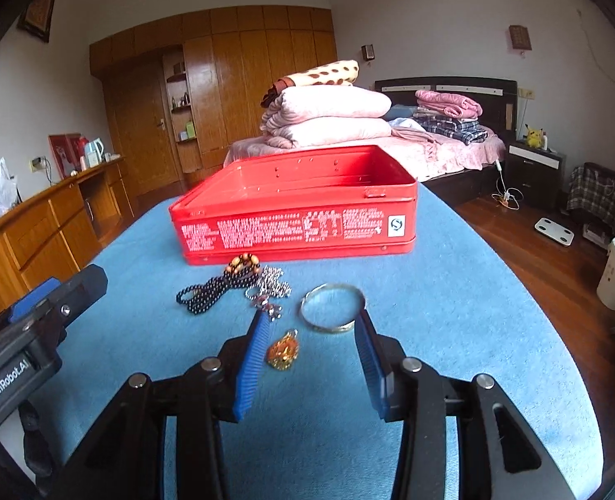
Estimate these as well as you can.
depth of the spot at pixel x=161, y=259 -> Roughly 284 mm
Give me the direct distance from the spot at pixel x=195, y=357 to the spot at pixel x=421, y=75. -> Roughly 3163 mm
How far is it from the spot at pixel x=227, y=141 over to the spot at pixel x=124, y=177? -> Roughly 1604 mm
Looking at this photo, what's the depth of the spot at pixel x=451, y=219? -> Roughly 280 mm
Hey, which is nearer the camera, the spot at pixel x=195, y=357 or the spot at pixel x=227, y=141? -> The spot at pixel x=195, y=357
In this picture, how far from the camera is the spot at pixel x=421, y=75? -> Roughly 2146 mm
Which is the closer of the two, the spot at pixel x=124, y=177 or the spot at pixel x=414, y=294? -> The spot at pixel x=414, y=294
